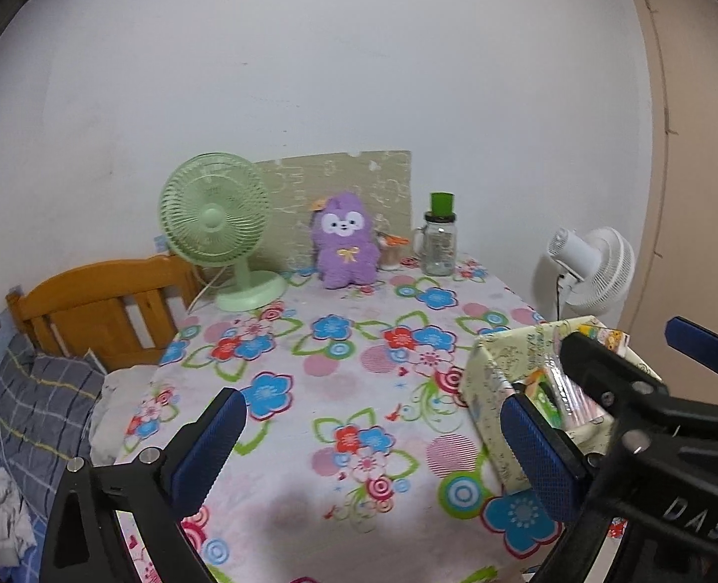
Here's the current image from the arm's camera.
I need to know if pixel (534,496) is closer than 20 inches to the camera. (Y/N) Y.
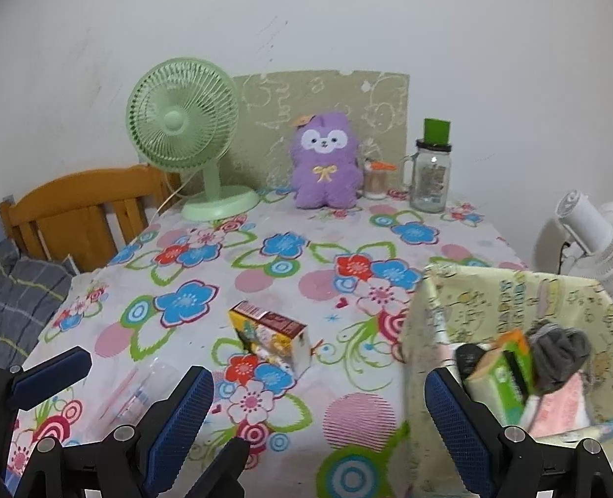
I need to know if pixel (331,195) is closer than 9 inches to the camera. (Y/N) N.
